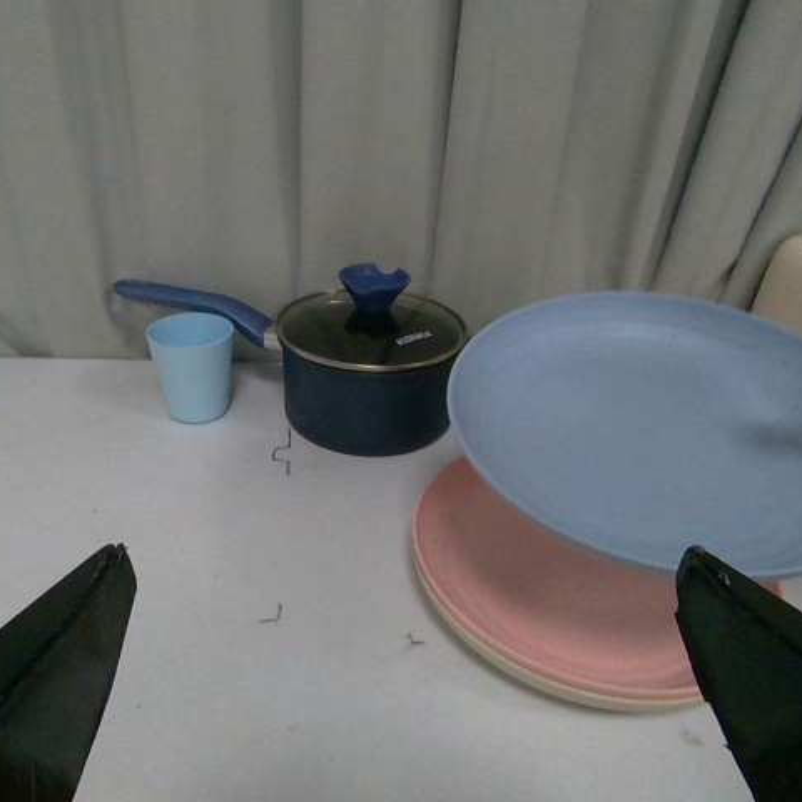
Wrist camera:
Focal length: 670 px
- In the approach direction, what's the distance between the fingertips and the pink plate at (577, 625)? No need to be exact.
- 21 cm
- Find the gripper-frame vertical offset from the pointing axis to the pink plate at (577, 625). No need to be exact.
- down: 24 cm
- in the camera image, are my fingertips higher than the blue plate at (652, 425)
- no
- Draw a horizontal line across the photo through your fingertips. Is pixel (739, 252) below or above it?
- above
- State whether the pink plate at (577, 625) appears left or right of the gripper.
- right
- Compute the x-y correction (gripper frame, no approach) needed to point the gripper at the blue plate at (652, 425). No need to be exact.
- right: 19 cm, then down: 14 cm
